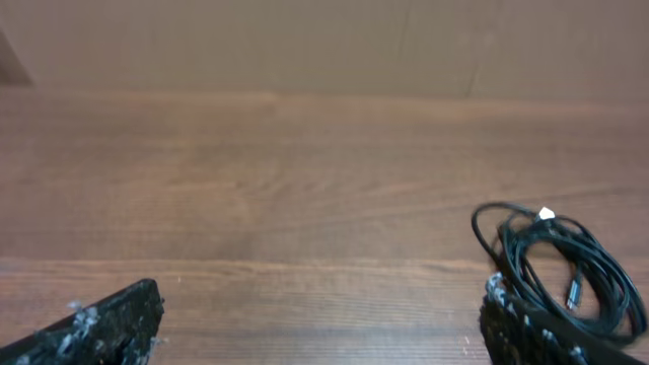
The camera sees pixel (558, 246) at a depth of 365 mm.
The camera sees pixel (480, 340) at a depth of 289 mm.
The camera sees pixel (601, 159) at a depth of 502 mm.
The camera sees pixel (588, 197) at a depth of 435 mm.
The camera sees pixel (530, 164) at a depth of 483 mm.
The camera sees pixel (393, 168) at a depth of 465 mm.
